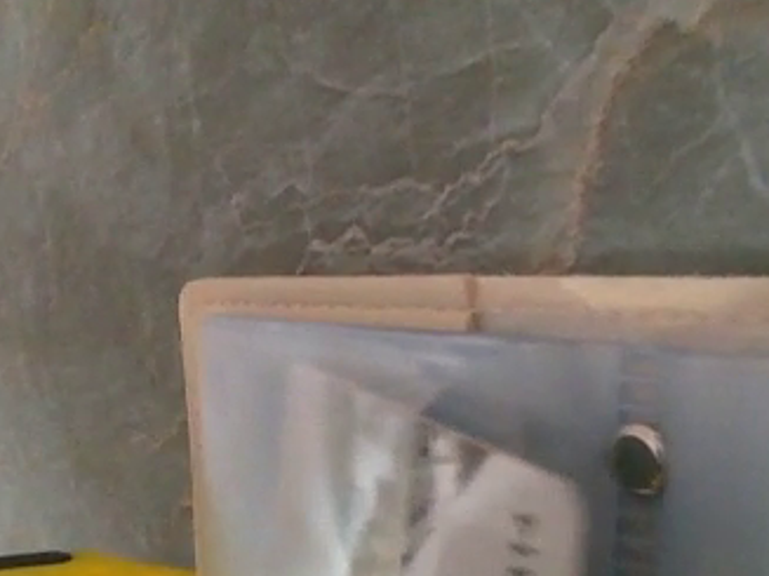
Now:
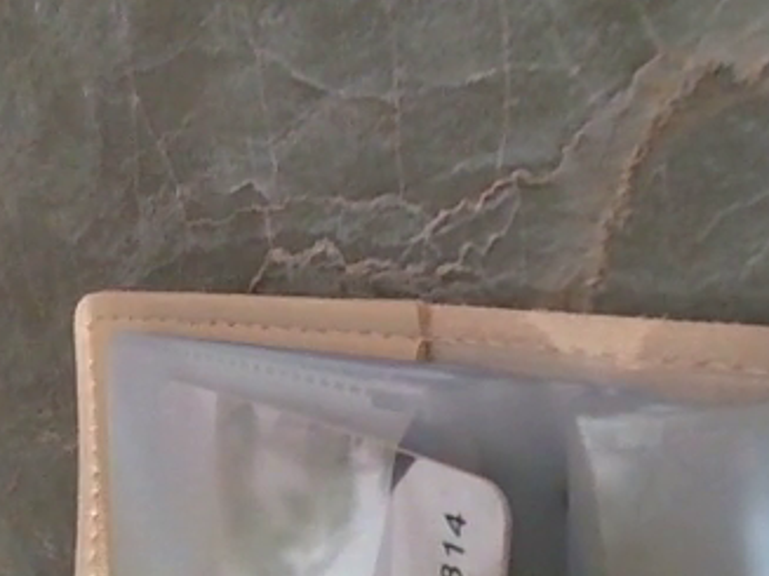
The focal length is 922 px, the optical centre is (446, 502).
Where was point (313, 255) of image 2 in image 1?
[345, 241]
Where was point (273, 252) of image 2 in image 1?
[313, 243]
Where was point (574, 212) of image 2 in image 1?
[555, 171]
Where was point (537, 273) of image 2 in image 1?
[528, 231]
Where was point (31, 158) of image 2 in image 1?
[116, 188]
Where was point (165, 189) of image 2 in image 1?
[224, 199]
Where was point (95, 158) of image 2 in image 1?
[166, 180]
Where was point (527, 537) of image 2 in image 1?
moved
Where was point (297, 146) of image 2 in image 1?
[328, 146]
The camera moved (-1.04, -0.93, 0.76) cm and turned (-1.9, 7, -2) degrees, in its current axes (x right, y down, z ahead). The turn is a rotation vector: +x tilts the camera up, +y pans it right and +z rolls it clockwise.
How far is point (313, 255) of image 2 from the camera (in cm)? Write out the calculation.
Same point in image 1: (345, 241)
Lens distortion: small
With the camera's turn undone = (345, 241) rotated by (1.9, -7, 2) degrees = (237, 196)
Shift in x = 237 − 313 = -76 px
Pixels from centre = 237 − 446 = -209 px
Depth = (focal length × move right − pixels from centre × move ahead) ÷ shift = (922 × (-1.04) − (-209) × 0.76) ÷ (-76) = (-958.88 − (-158.84)) ÷ (-76) = -800.04 ÷ (-76) = 10.5 cm
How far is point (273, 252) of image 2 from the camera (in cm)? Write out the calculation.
Same point in image 1: (313, 243)
Lens distortion: small
With the camera's turn undone = (313, 243) rotated by (1.9, -7, 2) degrees = (203, 196)
Shift in x = 203 − 273 = -70 px
Pixels from centre = 203 − 446 = -243 px
Depth = (focal length × move right − pixels from centre × move ahead) ÷ shift = (922 × (-1.04) − (-243) × 0.76) ÷ (-70) = (-958.88 − (-184.68)) ÷ (-70) = -774.2 ÷ (-70) = 11.1 cm
